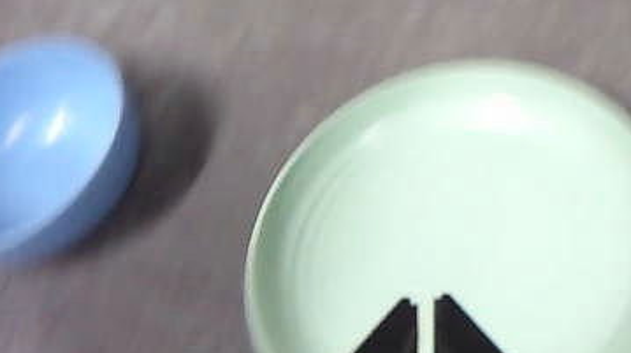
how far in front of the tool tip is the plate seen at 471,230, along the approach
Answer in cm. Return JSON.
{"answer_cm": 24.1}
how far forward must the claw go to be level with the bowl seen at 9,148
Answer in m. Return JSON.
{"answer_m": 0.343}
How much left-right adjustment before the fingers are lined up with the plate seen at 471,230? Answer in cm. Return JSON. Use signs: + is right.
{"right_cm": 2.4}
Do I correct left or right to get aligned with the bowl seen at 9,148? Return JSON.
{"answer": "left"}
